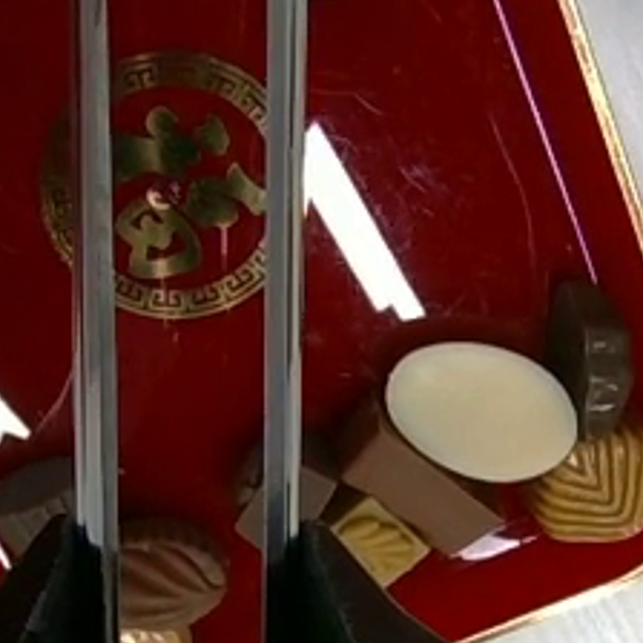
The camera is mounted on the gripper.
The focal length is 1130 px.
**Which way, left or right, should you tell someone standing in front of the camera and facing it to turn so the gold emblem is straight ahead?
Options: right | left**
right

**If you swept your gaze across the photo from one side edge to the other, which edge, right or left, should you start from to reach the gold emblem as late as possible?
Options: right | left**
right

